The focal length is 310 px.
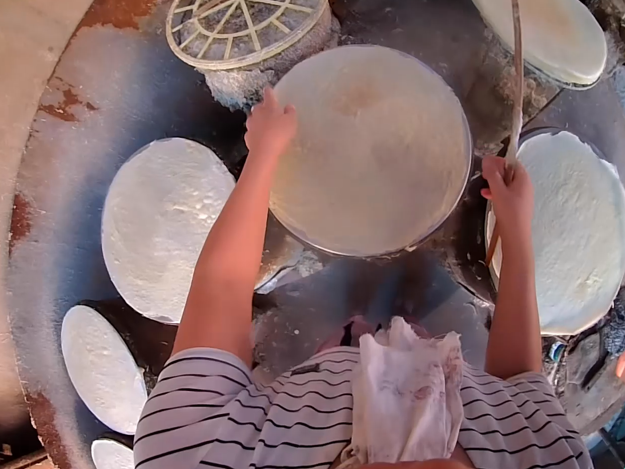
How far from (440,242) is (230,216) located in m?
0.69

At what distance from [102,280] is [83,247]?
0.14m

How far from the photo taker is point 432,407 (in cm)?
19.2

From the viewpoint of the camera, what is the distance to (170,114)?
93.1cm

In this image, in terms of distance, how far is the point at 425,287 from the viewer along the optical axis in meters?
1.26

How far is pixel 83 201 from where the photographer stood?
2.470 feet

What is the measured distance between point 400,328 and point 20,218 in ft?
3.05

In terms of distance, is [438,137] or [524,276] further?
[438,137]

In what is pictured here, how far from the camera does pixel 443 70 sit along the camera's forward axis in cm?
129.2

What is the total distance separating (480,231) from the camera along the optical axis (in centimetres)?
48.9

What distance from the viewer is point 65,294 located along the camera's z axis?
73.9cm

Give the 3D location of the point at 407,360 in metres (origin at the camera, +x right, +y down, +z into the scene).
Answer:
(0.089, 0.115, 0.259)

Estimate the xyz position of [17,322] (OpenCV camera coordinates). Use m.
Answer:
(-0.849, 0.277, 0.564)

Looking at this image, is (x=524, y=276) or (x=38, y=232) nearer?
(x=524, y=276)

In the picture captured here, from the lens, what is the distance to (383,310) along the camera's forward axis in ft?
4.23

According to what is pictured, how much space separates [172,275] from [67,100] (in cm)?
59.0

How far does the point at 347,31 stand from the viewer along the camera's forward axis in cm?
135.8

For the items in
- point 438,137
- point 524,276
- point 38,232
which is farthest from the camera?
point 38,232

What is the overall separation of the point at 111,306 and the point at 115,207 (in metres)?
0.26

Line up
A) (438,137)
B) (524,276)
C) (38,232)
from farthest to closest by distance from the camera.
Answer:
(38,232) > (438,137) > (524,276)

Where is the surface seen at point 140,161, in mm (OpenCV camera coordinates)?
(-361, -154, 569)

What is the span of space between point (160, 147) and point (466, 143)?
0.58 metres
